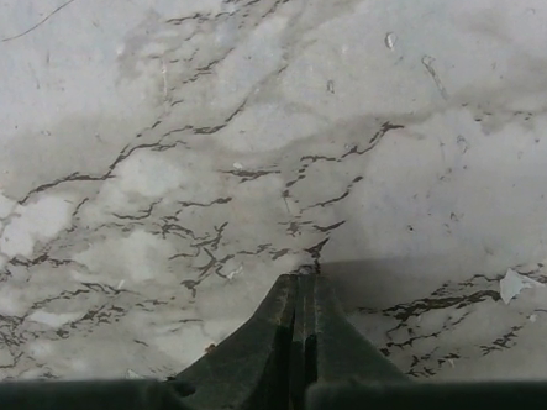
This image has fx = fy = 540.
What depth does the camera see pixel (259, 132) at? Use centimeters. 14.6 centimeters
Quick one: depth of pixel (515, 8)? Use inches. 4.6 inches
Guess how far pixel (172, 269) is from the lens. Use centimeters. 16.6 centimeters
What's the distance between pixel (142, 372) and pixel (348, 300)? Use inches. 3.0 inches
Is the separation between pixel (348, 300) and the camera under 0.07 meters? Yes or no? no
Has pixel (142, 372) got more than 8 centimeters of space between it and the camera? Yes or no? yes
